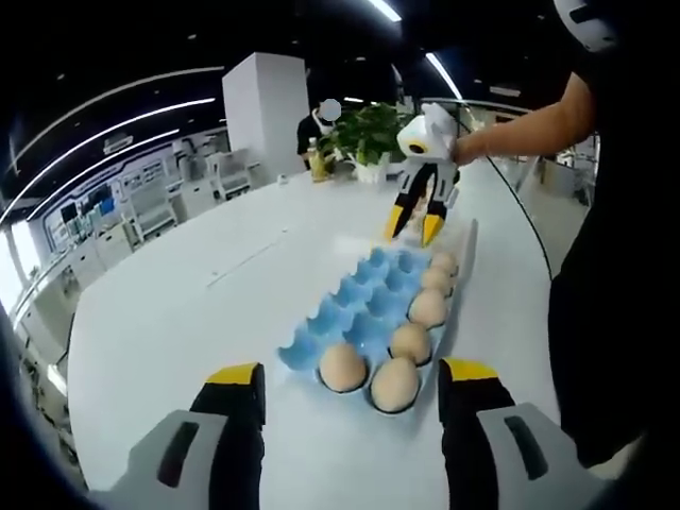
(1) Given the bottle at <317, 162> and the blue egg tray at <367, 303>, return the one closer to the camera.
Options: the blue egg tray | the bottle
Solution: the blue egg tray
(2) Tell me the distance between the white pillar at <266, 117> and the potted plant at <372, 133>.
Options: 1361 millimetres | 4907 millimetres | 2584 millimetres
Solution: 2584 millimetres
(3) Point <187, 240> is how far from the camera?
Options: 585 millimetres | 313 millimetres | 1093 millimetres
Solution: 585 millimetres
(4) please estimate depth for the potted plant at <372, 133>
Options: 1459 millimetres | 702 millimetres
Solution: 702 millimetres
